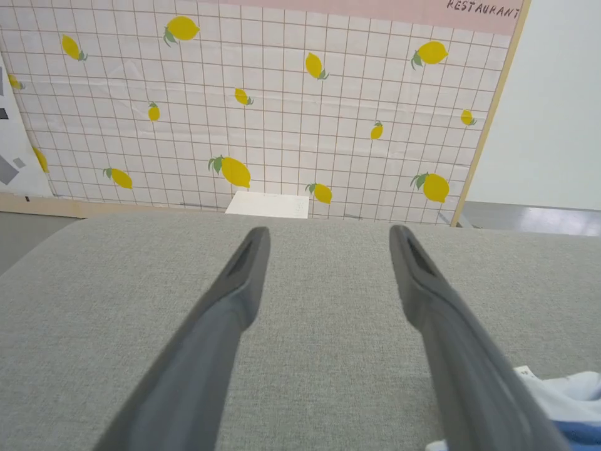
[request] Find a lemon-patterned panel. Give the pixel, then the depth in cm.
[reply] (244,106), 78.1 cm
[request] How far does the surface at (181,169) lie from the point of view of this shot?
[reply] 88.7 cm
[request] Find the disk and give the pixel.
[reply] Disk not visible
